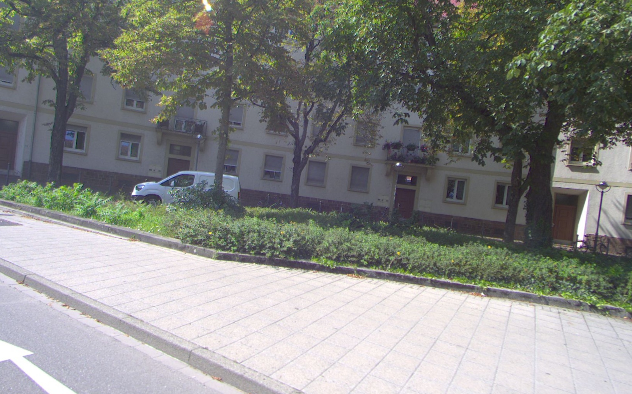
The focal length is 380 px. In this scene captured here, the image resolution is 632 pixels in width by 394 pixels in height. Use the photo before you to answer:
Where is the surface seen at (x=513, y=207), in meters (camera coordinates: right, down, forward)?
(10.75, 0.55, 21.08)

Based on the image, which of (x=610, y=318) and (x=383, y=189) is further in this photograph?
(x=383, y=189)

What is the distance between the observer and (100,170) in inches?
911

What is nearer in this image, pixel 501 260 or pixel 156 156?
pixel 501 260

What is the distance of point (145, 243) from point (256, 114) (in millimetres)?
19474

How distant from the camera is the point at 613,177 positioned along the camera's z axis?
22419 millimetres

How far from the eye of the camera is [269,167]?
26165 millimetres

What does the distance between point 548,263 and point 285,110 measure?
7892 millimetres

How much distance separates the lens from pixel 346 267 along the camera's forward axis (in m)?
6.47

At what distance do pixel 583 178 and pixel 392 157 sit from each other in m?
11.1

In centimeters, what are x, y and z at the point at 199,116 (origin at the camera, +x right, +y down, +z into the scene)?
(-770, -509, 2498)

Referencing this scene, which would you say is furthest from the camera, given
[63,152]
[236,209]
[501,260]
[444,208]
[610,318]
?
[444,208]

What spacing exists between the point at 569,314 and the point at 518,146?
17.2ft

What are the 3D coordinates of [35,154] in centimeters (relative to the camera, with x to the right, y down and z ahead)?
(-1614, -238, 2164)

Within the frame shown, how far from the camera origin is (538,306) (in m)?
5.89

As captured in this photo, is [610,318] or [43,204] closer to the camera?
[610,318]

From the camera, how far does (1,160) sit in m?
21.4

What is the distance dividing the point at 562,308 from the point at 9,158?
26856 mm

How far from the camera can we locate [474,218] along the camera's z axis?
2497 centimetres

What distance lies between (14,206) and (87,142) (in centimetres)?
1409

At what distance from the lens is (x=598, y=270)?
21.1 ft

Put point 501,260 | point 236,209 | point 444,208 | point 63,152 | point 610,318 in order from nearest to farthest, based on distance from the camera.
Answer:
point 610,318 → point 501,260 → point 236,209 → point 63,152 → point 444,208

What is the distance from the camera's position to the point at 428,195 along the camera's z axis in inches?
1010
